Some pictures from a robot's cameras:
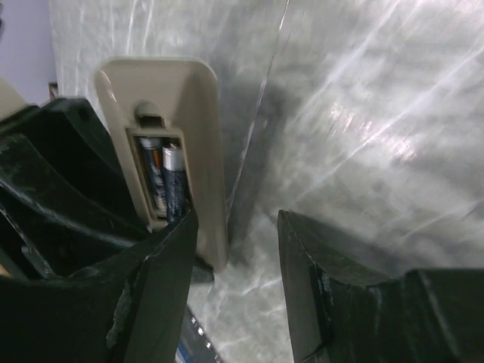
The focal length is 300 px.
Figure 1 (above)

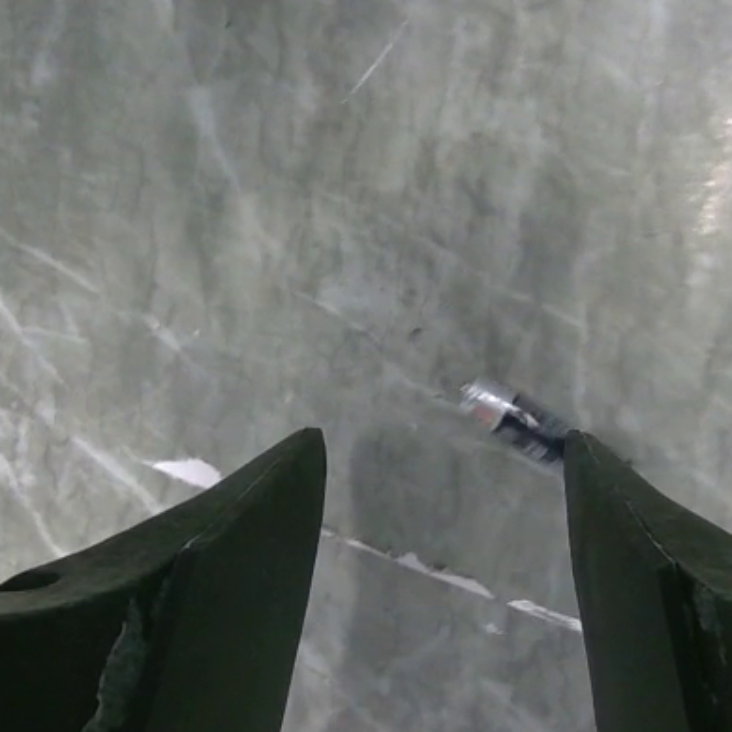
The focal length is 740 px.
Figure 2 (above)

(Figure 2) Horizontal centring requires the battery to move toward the left.
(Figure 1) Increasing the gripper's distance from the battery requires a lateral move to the right.
